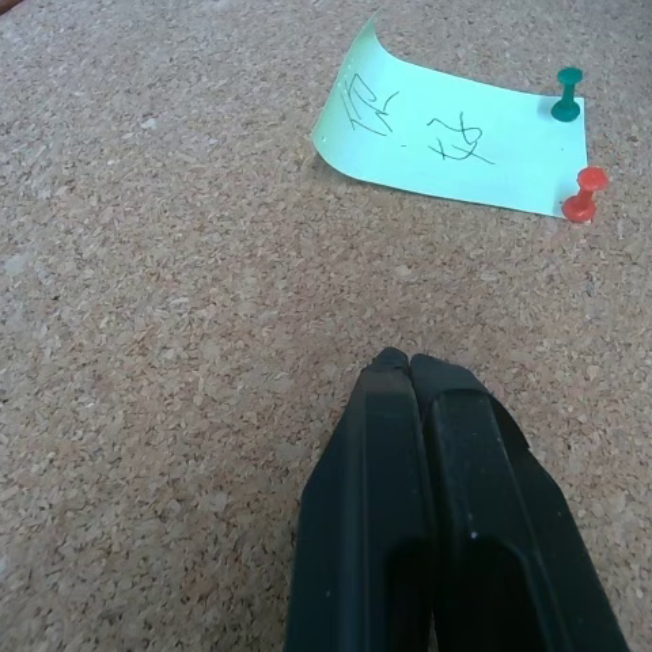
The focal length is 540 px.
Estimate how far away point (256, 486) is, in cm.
9.6
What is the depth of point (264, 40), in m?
0.172
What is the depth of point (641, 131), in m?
0.152
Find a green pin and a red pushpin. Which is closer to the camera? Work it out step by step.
Green pin: at (568, 93), depth ≈ 14.9 cm
Red pushpin: at (584, 196), depth ≈ 12.8 cm
Comparison: 12.8 < 14.9
Closer: red pushpin
